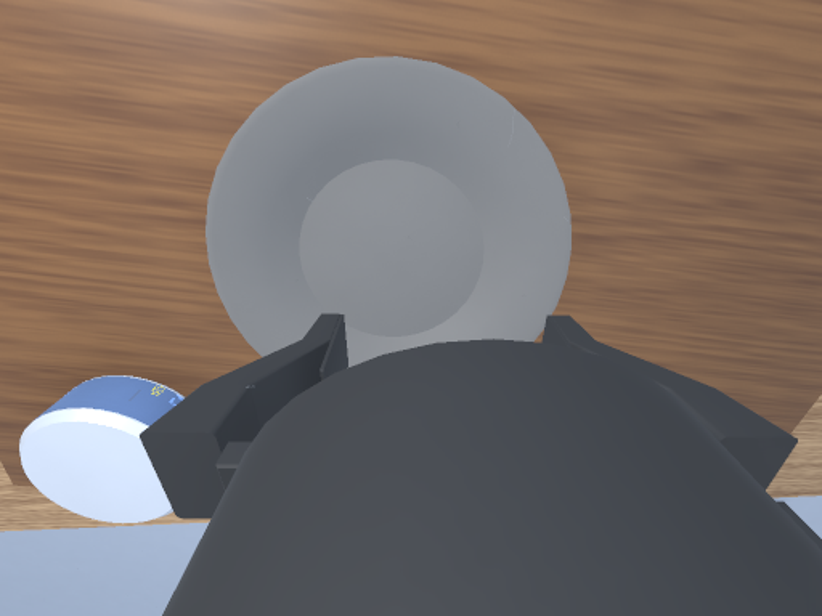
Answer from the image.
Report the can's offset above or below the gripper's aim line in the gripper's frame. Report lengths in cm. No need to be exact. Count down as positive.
8
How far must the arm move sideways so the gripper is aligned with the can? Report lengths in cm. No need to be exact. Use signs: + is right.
-17
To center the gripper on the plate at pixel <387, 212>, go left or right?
left
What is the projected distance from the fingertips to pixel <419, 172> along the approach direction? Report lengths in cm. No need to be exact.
7
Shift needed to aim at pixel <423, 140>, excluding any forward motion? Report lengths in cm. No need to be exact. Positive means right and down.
-1, -6
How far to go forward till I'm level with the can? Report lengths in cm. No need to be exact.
3
